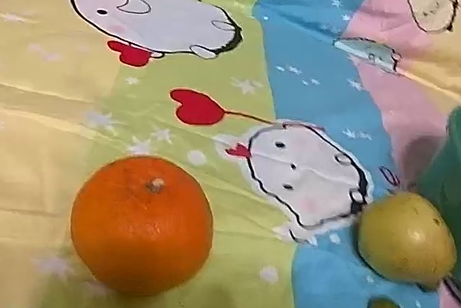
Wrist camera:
If this photo were rotated a quarter turn anticlockwise, which part would the yellow-green pear end up in, bottom or top?
top

Compared with panning left, does panning the camera right carry more or less chance of the yellow-green pear blocking the middle of the view?
more

Turning the camera which way, right or left, would fail to move the round orange mandarin at (141, 223) toward the centre of the frame?
right

